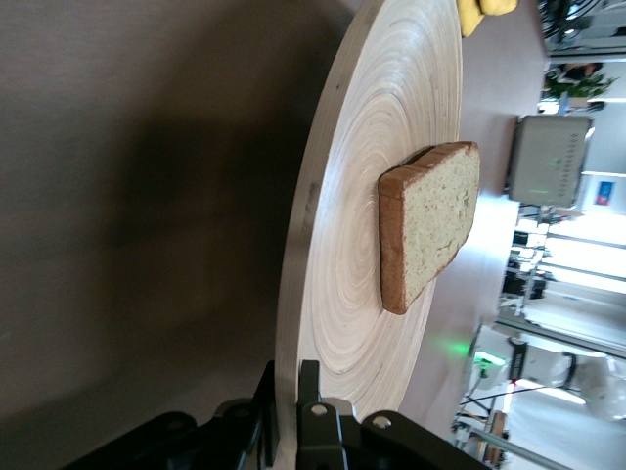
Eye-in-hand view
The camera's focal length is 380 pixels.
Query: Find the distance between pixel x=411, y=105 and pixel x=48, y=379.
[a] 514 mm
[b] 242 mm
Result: [b]
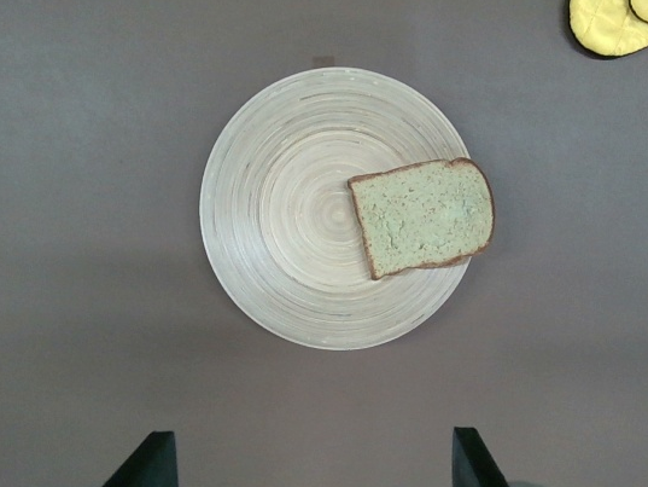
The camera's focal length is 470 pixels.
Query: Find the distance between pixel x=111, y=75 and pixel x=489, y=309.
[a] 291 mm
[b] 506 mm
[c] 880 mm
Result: [b]
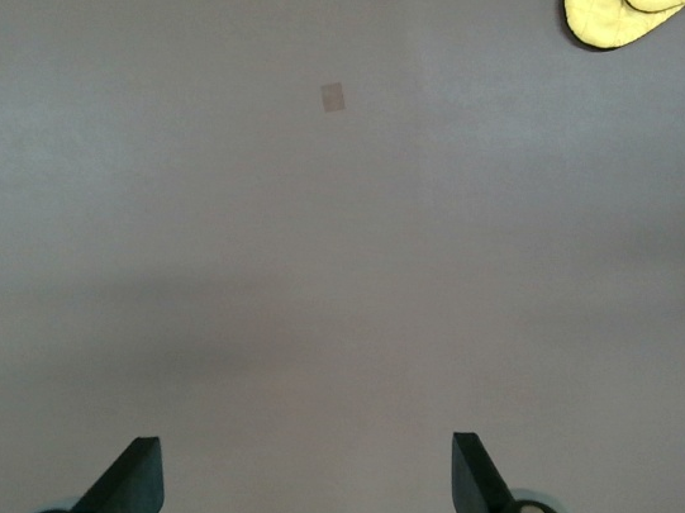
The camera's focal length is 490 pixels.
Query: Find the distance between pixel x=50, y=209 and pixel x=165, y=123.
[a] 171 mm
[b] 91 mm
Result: [a]
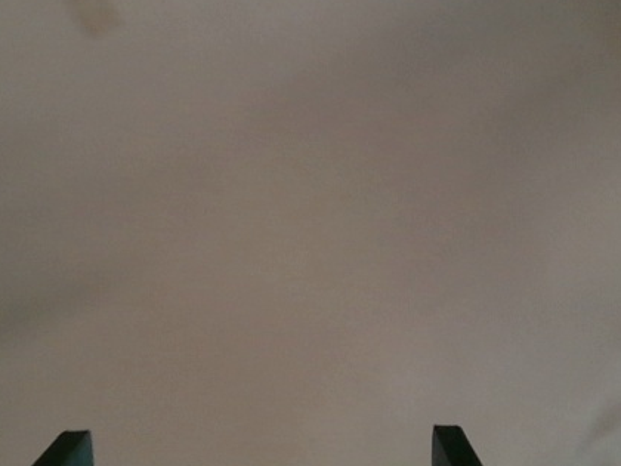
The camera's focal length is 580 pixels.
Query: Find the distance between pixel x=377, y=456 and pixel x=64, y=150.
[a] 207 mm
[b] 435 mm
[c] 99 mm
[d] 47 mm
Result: [b]
